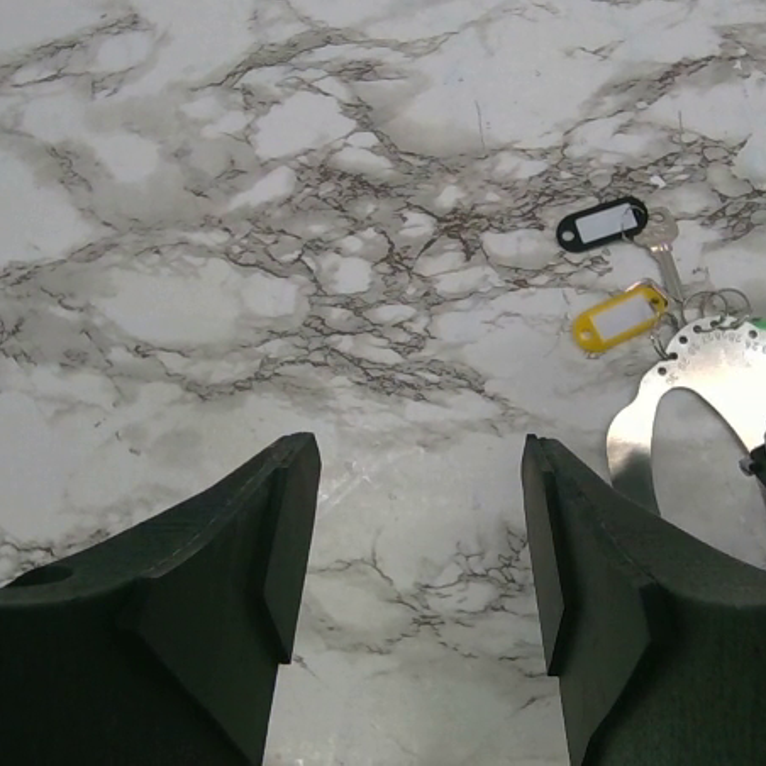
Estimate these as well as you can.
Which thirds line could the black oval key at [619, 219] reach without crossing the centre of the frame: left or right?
Right
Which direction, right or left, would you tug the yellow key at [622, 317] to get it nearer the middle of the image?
Left
